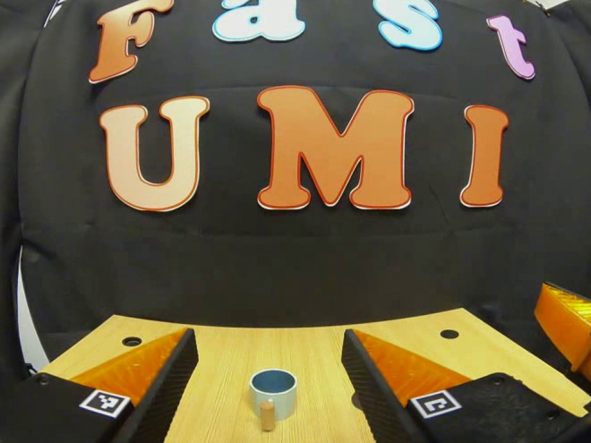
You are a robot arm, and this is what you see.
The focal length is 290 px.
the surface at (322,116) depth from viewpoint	58.1 centimetres
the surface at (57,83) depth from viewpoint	50.7 centimetres
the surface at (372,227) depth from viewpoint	63.3 centimetres
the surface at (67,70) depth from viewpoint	50.8 centimetres
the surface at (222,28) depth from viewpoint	54.4 centimetres
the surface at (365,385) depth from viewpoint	10.5 centimetres
